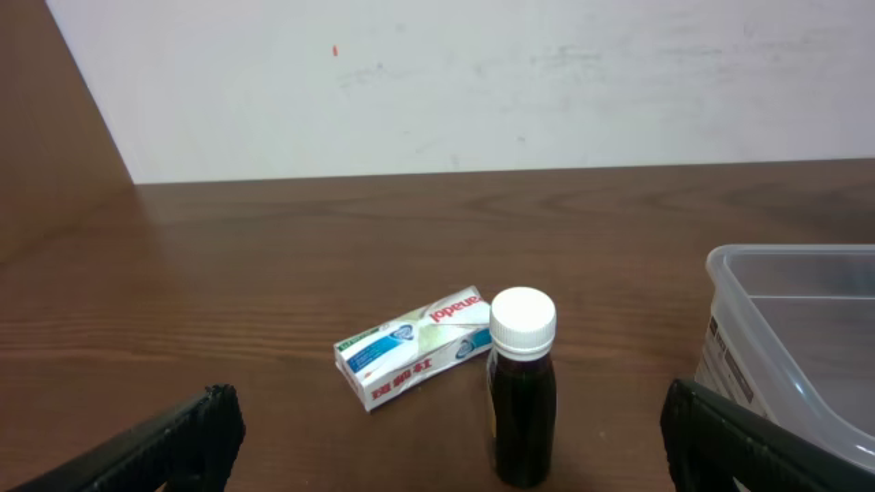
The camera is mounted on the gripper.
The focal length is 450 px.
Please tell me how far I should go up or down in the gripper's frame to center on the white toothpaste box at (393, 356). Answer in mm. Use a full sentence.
For the arm to point straight at the white toothpaste box at (393, 356), its up/down shift in gripper coordinates is 119 mm down.
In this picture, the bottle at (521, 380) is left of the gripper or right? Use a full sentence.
With respect to the fingers, the bottle at (521, 380) is located on the right.
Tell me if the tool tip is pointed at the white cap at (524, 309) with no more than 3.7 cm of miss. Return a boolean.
False
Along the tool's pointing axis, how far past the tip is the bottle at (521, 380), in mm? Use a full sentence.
The approach depth from the fingertips to the bottle at (521, 380) is about 84 mm.
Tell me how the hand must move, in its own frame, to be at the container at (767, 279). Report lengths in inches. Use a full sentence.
The TCP reaches the container at (767, 279) after a tool-frame translation of 7.3 in right, 2.1 in down and 5.7 in forward.
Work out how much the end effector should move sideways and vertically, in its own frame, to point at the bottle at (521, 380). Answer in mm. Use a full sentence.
The alignment correction needed for the bottle at (521, 380) in gripper coordinates is 37 mm right and 71 mm down.
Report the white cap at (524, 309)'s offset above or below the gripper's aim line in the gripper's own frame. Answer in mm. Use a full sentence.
The up/down move of the end effector in its own frame that lines it up with the white cap at (524, 309) is 40 mm down.
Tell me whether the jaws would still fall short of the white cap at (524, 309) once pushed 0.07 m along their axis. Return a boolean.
True
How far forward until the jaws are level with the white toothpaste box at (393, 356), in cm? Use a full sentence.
In the pointing direction, the distance still to close between the jaws and the white toothpaste box at (393, 356) is 15.8 cm.
